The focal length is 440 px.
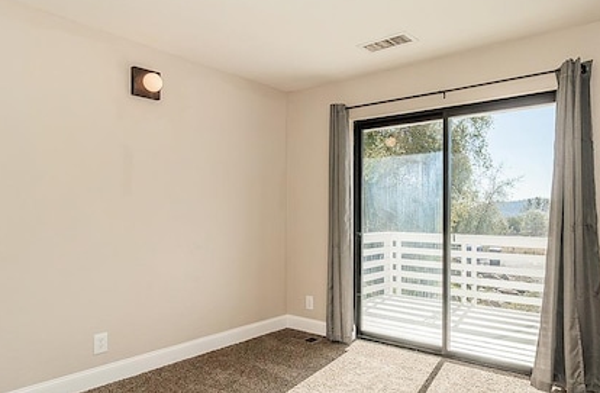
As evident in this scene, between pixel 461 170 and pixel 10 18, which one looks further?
pixel 461 170

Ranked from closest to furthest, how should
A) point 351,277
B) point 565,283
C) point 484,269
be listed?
point 565,283, point 484,269, point 351,277

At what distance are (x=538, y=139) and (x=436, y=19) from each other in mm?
1149

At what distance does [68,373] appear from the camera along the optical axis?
115 inches

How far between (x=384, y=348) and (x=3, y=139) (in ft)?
9.97

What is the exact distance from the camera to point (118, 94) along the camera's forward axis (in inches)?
127

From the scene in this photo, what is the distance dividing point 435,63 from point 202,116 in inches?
77.1

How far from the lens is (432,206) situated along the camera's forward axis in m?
3.52

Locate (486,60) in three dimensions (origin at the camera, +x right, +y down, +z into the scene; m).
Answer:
(1.39, -1.01, 3.15)

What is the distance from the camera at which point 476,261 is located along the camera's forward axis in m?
3.30

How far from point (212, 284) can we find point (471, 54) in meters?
2.80

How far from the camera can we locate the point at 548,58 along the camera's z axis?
2843 millimetres

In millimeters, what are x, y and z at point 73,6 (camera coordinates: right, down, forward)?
(-1346, -1137, 2821)

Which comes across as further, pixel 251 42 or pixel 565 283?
pixel 251 42

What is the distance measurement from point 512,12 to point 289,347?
3.02 meters

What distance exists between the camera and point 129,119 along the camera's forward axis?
3.29 metres

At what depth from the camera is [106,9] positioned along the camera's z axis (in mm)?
2841

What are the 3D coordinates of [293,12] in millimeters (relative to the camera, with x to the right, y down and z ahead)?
(-28, -1131, 2747)

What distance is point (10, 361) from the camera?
2.70 meters

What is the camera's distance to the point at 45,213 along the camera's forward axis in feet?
9.39

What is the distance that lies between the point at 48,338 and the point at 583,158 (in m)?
3.53

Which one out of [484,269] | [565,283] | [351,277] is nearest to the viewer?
[565,283]

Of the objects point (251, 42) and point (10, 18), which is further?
point (251, 42)
